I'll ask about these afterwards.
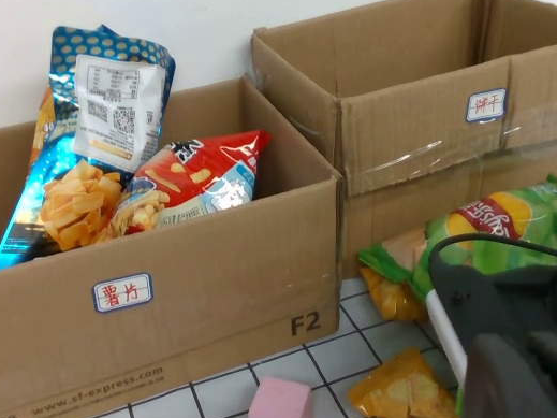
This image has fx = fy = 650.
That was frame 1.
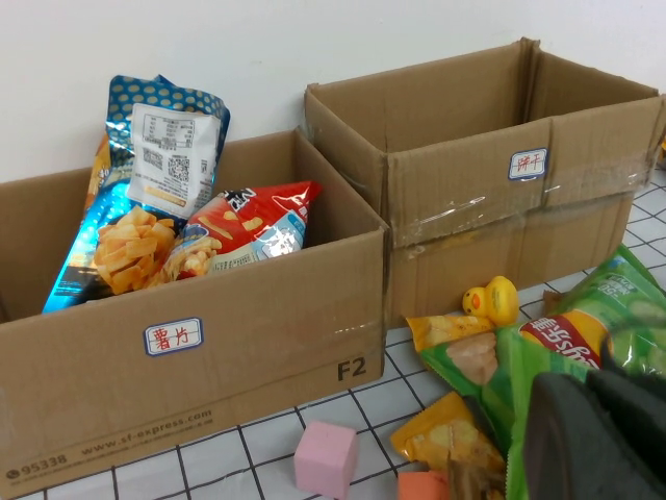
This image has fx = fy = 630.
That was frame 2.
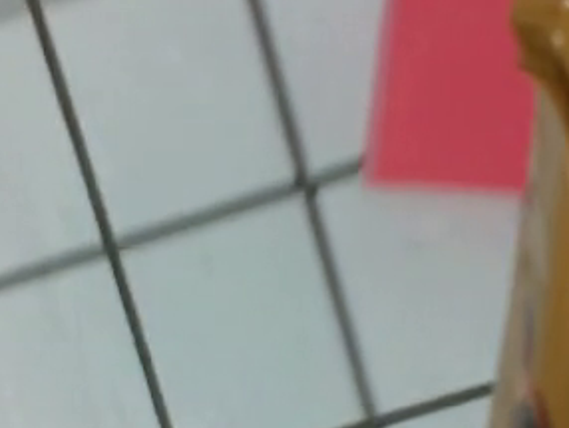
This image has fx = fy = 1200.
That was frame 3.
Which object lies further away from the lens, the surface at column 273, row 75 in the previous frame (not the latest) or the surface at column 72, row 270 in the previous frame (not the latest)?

the surface at column 273, row 75 in the previous frame (not the latest)

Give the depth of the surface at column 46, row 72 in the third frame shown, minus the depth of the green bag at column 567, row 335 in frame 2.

-8.5 inches

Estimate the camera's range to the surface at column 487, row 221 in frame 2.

approx. 21.7 inches

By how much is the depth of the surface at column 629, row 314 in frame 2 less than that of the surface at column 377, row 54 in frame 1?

8.2 inches

